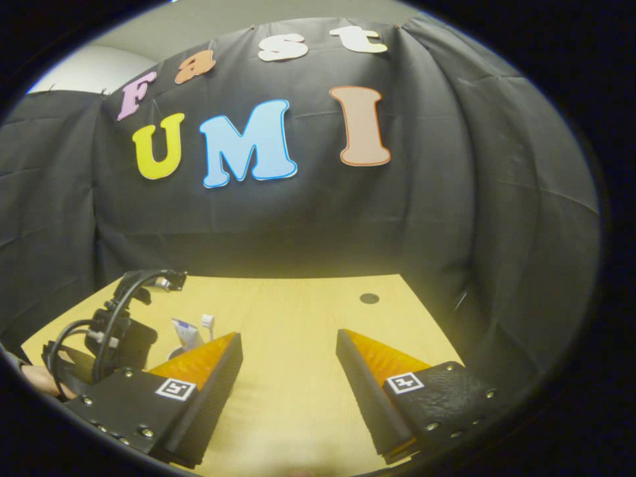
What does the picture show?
A fisheye view shows gripper jaws over a pale wooden table, with a tube and toothbrush on it and a black curtain bearing colourful letters behind.

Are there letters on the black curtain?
Yes, colourful letters are fixed to the black curtain.

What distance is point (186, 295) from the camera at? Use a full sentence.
From where the picture was taken, point (186, 295) is about 53.5 centimetres away.

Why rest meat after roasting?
Resting helps the meat keep more of its juices when it is cut.

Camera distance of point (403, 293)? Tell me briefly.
By my estimate, point (403, 293) is 56.6 centimetres from the camera.

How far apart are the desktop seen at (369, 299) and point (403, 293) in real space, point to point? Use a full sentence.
The straight-line distance between the desktop seen at (369, 299) and point (403, 293) is 10.7 centimetres.

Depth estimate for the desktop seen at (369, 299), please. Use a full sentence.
From where the picture was taken, the desktop seen at (369, 299) is about 55.4 centimetres away.

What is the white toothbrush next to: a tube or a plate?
Tube

